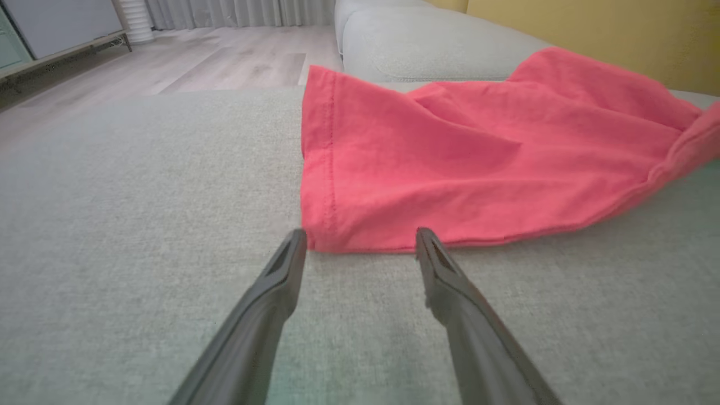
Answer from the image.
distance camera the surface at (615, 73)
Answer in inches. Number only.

9.6

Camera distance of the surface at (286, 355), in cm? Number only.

11.4

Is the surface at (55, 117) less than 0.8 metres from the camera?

No.

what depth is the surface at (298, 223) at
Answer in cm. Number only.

16.1

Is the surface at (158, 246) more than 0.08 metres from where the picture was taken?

Yes.

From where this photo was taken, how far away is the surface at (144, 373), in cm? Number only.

10.8

